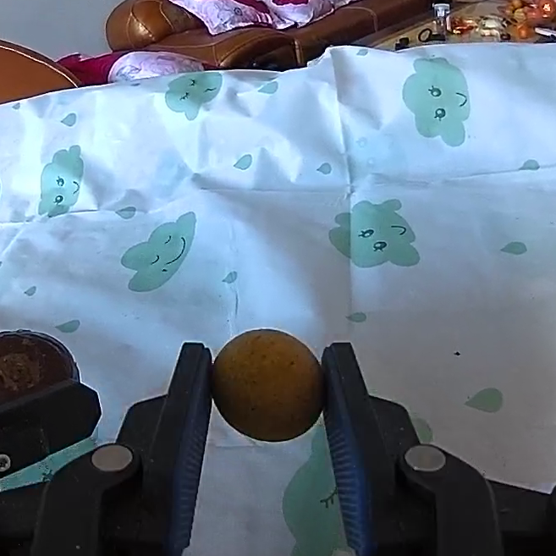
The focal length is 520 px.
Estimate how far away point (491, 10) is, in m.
1.986
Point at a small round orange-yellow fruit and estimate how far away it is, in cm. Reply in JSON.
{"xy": [266, 388], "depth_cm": 10.8}
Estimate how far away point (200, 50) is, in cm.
210.7
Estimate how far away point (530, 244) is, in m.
0.240
